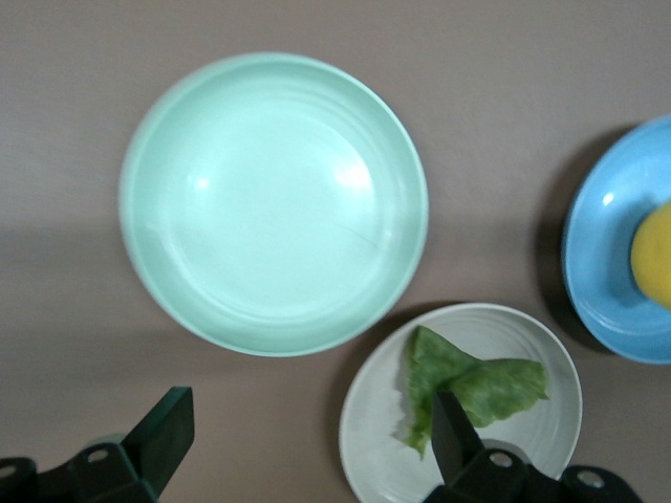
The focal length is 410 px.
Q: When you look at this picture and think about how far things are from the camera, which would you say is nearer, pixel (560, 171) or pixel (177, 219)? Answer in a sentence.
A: Pretty sure it's pixel (177, 219).
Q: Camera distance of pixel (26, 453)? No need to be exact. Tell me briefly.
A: Depth: 29 centimeters.
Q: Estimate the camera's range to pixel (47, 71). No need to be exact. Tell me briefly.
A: Around 26 centimeters.
